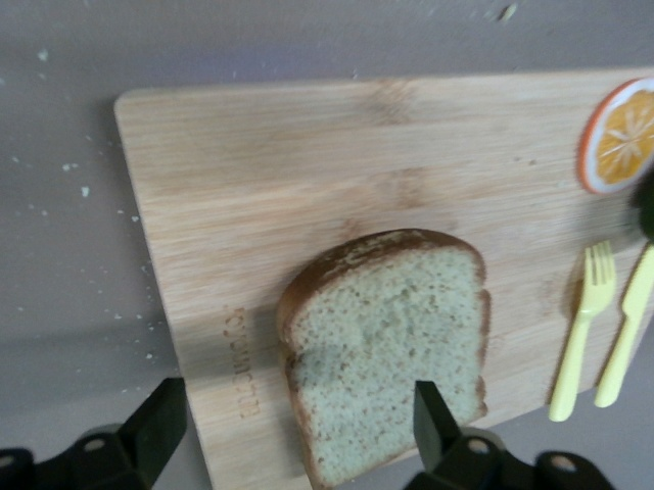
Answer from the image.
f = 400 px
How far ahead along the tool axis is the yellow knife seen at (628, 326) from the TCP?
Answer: 11.7 centimetres
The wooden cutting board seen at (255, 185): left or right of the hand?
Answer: left
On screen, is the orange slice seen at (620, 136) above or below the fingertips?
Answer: above
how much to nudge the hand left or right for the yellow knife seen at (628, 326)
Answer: right 22.8 centimetres
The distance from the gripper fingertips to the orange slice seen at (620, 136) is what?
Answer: 19.8 centimetres
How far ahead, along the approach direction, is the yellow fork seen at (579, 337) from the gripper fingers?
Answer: 9.8 centimetres
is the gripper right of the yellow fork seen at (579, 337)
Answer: no
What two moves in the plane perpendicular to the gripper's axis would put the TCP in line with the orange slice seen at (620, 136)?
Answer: right 15.8 centimetres, up 11.1 centimetres
